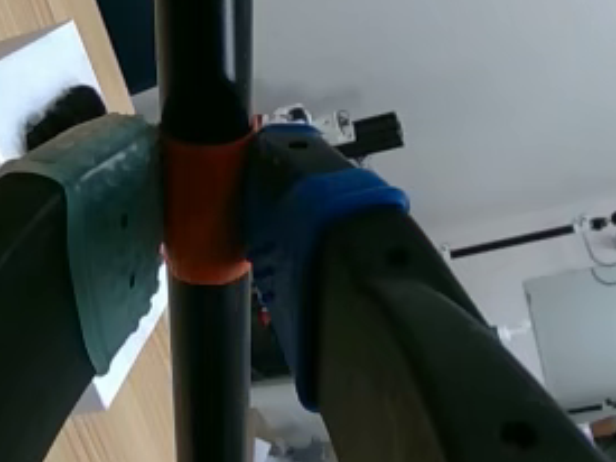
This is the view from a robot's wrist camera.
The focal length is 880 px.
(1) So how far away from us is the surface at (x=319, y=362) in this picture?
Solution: around 102 mm
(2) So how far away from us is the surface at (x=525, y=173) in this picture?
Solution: around 2380 mm
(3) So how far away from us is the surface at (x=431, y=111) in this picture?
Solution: around 2088 mm
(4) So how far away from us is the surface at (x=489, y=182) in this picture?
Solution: around 2419 mm
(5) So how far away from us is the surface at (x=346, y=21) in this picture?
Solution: around 1768 mm
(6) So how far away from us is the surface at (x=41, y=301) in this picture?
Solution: around 91 mm
